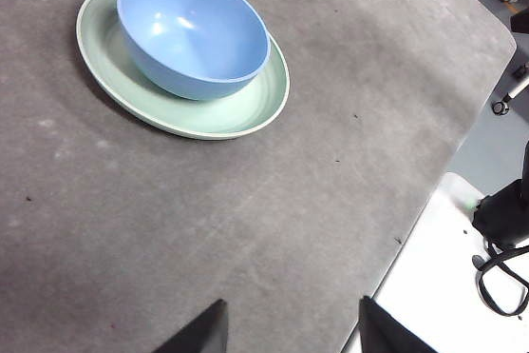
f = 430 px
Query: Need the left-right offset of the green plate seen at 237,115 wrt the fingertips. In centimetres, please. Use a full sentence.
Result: With respect to the gripper tips, the lateral displacement of the green plate seen at 237,115 is 5.8 centimetres left.
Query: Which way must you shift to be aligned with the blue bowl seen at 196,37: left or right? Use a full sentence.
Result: Measured against the claw, the blue bowl seen at 196,37 lies left.
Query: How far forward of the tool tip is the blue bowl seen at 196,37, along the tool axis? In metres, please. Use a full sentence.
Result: The axial distance from the jaws to the blue bowl seen at 196,37 is 0.369 metres.
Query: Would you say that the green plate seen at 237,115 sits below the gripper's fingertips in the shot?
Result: No.
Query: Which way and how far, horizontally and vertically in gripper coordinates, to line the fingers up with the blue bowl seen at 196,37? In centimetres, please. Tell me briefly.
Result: Move the gripper 10.2 centimetres left and 7.8 centimetres up.
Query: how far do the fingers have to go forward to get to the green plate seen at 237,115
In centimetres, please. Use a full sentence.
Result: The gripper's remaining advance to be level with the green plate seen at 237,115 is 32.8 centimetres.
